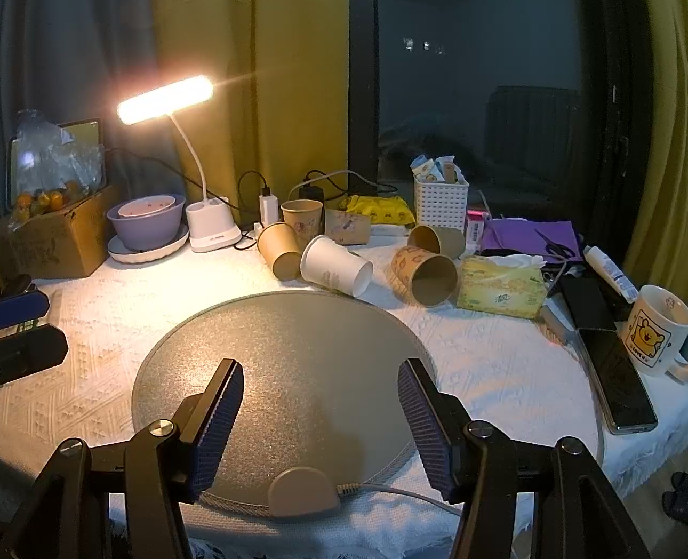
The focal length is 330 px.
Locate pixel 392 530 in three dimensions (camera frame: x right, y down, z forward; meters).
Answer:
(0.038, 0.179, 0.183)

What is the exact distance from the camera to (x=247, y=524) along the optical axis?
182 millimetres

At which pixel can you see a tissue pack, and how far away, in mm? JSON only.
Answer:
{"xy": [504, 287], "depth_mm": 389}

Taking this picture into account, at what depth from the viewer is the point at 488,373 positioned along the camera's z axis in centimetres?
31.7

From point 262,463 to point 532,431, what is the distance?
241 mm

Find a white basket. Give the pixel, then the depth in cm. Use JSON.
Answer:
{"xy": [441, 201], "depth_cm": 58.8}

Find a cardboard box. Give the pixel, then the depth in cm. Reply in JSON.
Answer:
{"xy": [53, 233], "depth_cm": 40.9}

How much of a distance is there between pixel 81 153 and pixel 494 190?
0.998 m

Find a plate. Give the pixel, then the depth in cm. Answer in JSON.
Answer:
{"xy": [151, 255], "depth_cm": 52.3}

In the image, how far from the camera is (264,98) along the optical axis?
0.537 meters

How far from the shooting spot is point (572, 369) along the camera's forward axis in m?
0.303

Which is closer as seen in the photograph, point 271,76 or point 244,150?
point 271,76

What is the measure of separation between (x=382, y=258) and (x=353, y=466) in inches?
15.20

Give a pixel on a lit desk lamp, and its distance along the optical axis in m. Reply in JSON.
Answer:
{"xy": [208, 228], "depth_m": 0.608}

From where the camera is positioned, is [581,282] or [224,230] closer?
[581,282]

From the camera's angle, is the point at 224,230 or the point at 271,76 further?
the point at 224,230

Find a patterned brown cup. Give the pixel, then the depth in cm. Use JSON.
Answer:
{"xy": [425, 276], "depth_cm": 44.2}

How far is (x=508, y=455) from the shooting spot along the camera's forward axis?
0.063 m

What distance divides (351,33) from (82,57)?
590 mm

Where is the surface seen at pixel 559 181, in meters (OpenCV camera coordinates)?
(0.694, -0.308, 0.855)

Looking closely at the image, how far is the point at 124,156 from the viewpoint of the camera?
1.884ft

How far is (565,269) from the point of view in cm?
45.8

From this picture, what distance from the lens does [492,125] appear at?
28.13 inches
